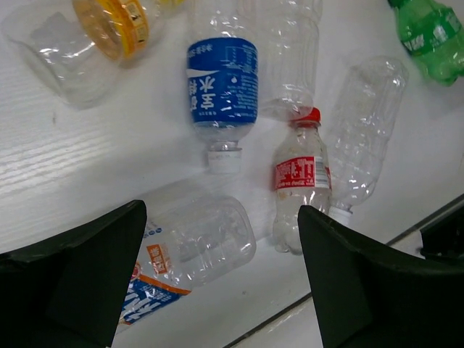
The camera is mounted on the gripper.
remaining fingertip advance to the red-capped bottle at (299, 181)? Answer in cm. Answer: Counting only the direction the gripper points, the red-capped bottle at (299, 181) is ahead of the jaw tips by 9.4 cm.
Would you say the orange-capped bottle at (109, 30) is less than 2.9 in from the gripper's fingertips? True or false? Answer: False
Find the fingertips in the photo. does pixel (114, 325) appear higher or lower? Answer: In the photo, pixel (114, 325) appears lower than the fingertips.
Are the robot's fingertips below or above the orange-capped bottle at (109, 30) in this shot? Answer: In the shot, the robot's fingertips are below the orange-capped bottle at (109, 30).
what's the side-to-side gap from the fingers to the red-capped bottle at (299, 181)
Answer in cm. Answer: Laterally, the red-capped bottle at (299, 181) lies away from the gripper tips by 7.1 cm right.
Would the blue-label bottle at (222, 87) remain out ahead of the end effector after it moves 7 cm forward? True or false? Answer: True
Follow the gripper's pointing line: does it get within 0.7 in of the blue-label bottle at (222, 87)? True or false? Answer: True
